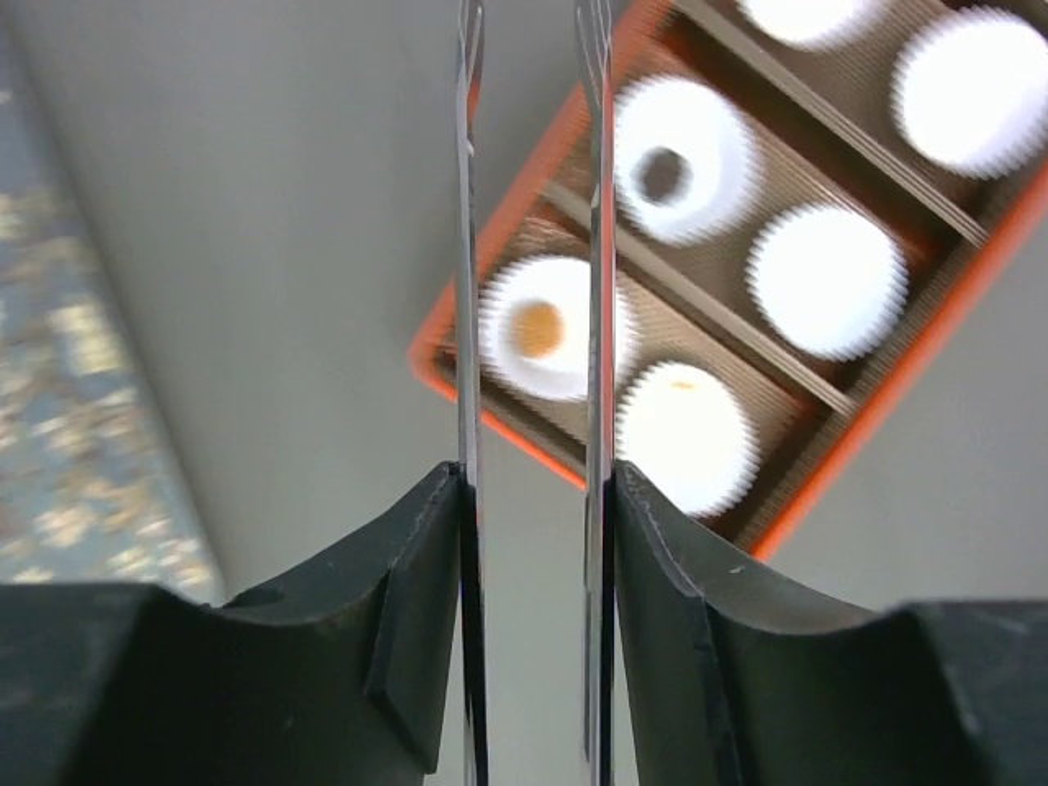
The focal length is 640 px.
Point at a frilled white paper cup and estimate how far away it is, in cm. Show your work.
Pixel: (685, 429)
Edges: (632, 386), (748, 487)
Apparent span = √((748 - 632)² + (487 - 386)²) = 154 px
Actual span ≈ 8.4 cm
Depth = focal length · actual span / apparent span = 640 · 8.4 / 154 = 34.9 cm
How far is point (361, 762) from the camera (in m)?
0.07
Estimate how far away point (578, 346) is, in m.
0.34
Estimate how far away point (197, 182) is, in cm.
33.5
